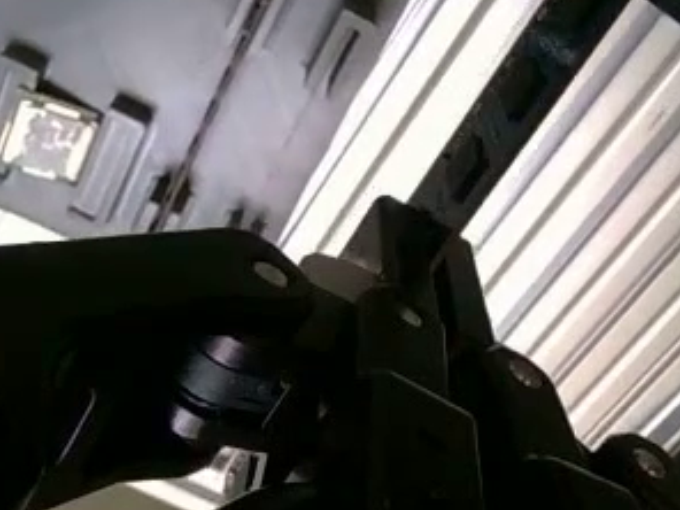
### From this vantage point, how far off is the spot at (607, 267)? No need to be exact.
approximately 17 in

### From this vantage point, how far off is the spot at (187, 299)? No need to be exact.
approximately 4 in

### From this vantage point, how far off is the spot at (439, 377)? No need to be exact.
approximately 4 in

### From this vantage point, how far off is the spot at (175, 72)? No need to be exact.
approximately 15 in

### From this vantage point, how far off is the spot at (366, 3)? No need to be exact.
approximately 14 in

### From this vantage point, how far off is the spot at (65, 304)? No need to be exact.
approximately 3 in

